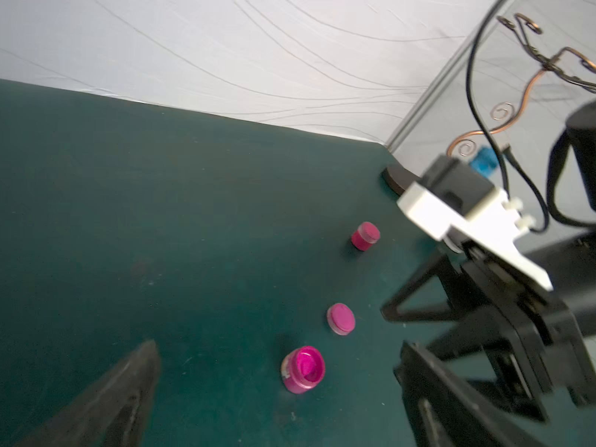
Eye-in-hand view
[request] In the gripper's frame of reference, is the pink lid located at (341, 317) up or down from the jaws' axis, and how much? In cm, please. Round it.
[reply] 15cm down
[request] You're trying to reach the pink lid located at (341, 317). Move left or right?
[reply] Right
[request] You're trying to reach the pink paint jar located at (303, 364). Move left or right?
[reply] Right
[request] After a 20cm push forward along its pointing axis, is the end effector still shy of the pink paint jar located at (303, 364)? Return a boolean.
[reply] False
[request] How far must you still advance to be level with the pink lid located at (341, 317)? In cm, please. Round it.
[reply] 16cm
